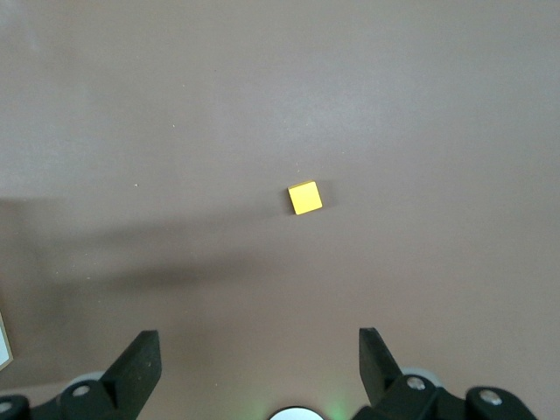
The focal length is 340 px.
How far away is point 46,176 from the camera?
25.33 inches

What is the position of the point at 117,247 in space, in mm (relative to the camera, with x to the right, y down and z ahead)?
(-326, 71, 668)

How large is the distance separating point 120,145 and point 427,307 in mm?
692

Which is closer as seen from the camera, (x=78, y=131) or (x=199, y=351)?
(x=78, y=131)

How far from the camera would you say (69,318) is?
2.264 feet

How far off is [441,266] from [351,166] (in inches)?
10.92

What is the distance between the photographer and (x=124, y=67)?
615mm

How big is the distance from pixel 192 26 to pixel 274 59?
0.16m

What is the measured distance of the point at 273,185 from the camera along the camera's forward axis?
65.4 centimetres

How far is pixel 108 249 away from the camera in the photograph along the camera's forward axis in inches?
26.32

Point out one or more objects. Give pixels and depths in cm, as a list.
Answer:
- block (304, 198): 61.9 cm

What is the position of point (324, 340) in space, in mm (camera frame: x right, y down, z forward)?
(88, 271, 708)

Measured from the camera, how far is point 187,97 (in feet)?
2.05

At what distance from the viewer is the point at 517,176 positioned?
0.66 m

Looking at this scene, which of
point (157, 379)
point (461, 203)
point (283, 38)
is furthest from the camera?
point (461, 203)

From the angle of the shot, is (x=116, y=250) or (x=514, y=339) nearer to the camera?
(x=116, y=250)

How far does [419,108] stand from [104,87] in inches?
23.14

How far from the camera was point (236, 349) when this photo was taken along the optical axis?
708 millimetres
